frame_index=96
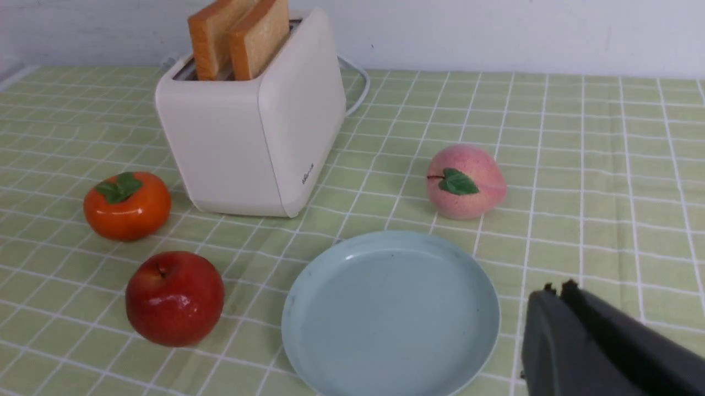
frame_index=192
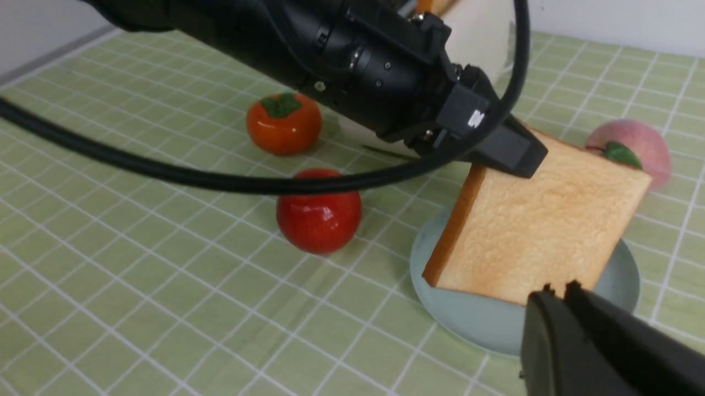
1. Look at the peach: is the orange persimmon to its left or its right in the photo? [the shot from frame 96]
Left.
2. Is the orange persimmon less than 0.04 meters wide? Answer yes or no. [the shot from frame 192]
No.
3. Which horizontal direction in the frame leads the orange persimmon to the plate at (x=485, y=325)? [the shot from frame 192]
Right.
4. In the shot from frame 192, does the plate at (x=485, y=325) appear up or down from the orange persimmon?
Down.
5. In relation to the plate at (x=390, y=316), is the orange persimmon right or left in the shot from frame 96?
Left.
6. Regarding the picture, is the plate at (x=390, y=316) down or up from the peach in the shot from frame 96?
Down.
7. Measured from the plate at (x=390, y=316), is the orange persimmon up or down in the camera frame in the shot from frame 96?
Up.
